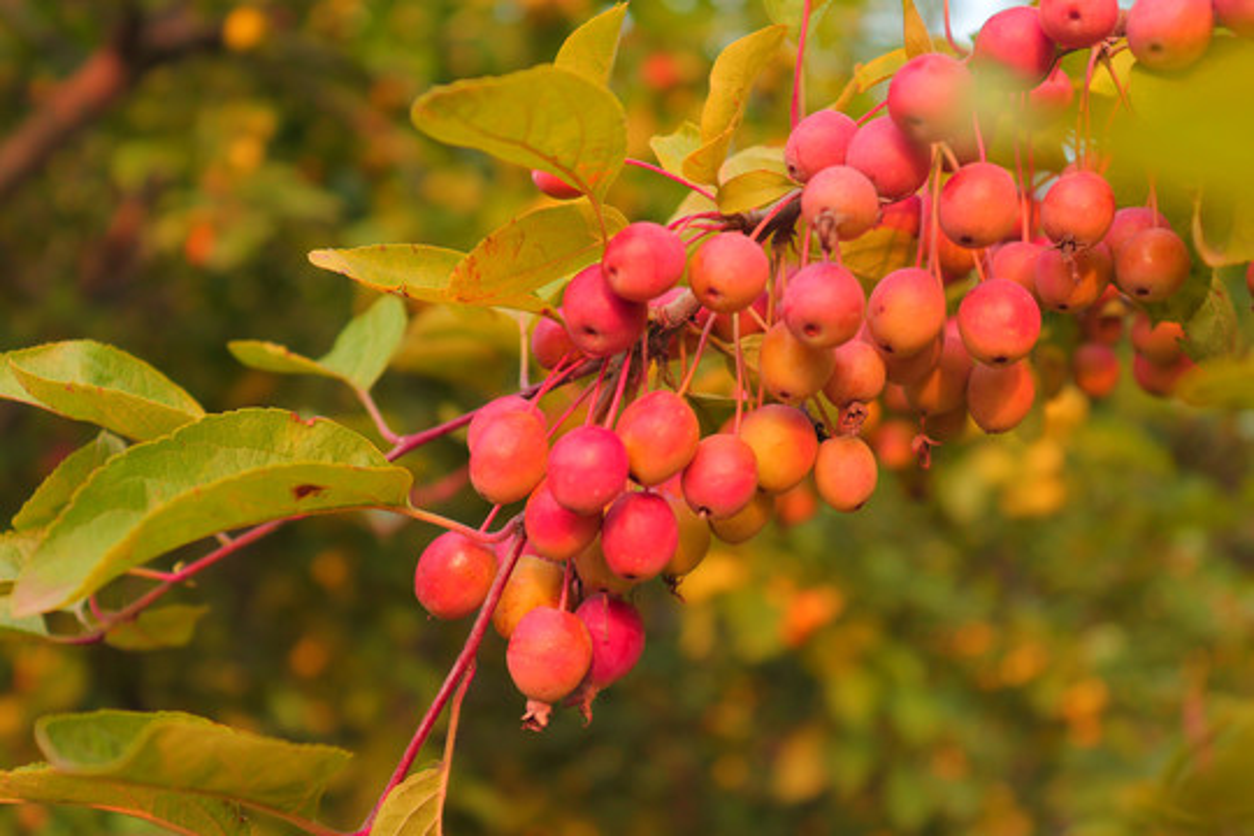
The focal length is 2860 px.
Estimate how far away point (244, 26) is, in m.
1.651
